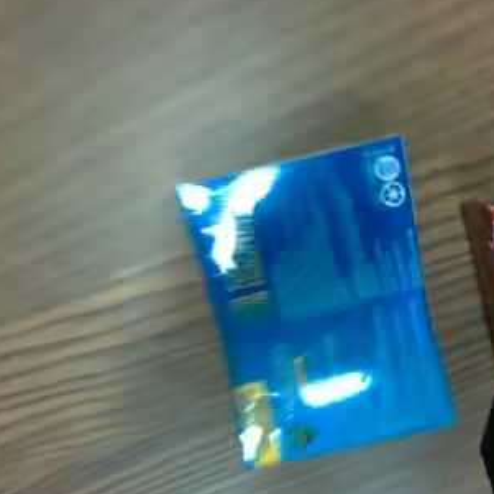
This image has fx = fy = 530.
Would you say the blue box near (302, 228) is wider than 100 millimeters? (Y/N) N
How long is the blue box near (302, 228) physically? 110 millimeters
